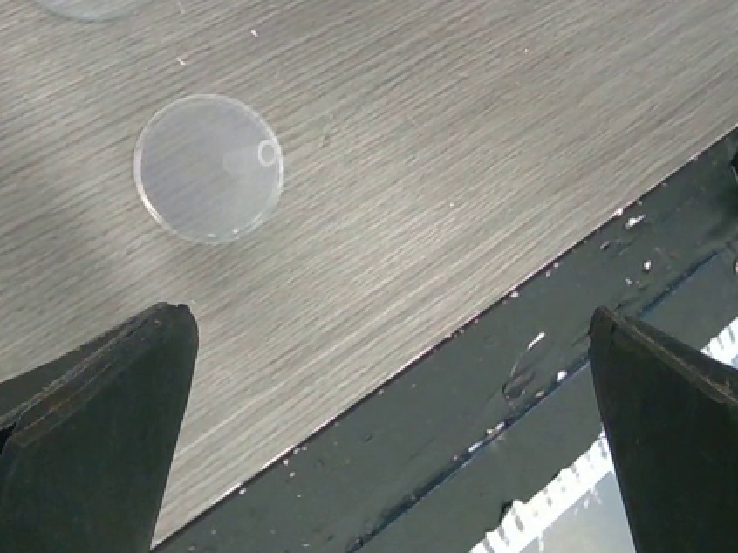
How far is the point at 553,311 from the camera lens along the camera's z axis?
375 mm

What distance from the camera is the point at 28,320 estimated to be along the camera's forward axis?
277 mm

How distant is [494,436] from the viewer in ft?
1.21

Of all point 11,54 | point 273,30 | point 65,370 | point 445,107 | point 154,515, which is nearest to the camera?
point 65,370

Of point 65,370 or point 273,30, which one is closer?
point 65,370

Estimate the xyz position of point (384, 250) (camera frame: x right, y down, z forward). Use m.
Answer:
(0.008, -0.013, 0.333)

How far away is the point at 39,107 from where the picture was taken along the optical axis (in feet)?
0.89

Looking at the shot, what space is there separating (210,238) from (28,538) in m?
0.22

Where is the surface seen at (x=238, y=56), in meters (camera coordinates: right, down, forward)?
(-0.057, -0.096, 0.297)

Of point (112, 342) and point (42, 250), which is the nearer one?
point (112, 342)

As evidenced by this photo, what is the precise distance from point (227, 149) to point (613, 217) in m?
0.22

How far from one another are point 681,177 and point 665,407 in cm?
33.9

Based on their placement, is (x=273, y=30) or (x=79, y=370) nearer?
(x=79, y=370)

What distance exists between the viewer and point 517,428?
0.37m

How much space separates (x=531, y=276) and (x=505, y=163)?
63mm

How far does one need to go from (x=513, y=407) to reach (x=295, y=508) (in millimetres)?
126

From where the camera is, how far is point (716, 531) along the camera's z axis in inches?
3.56

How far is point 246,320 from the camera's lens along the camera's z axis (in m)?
0.31

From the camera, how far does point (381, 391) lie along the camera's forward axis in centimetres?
34.0

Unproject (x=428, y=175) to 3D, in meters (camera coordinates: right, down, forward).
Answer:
(0.030, -0.050, 0.338)

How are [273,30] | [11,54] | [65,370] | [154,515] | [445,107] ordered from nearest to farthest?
[65,370] → [154,515] → [11,54] → [273,30] → [445,107]

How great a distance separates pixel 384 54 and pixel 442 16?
1.50 inches

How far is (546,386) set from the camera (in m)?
0.38
